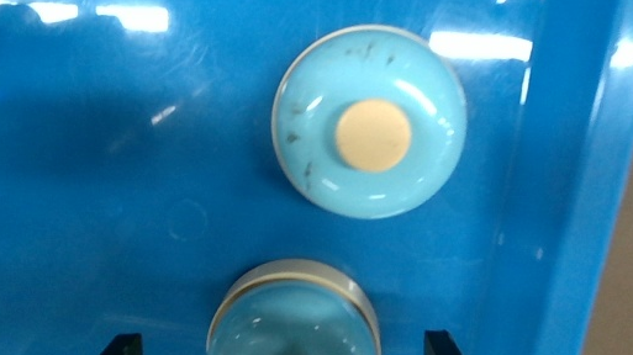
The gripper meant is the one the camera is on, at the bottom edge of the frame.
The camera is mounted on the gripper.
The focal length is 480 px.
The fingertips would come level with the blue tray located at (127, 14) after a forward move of 2.1 cm.
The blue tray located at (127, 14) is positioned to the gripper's left.
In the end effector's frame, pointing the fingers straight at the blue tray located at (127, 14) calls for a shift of 5.6 cm to the left and 11.3 cm up.
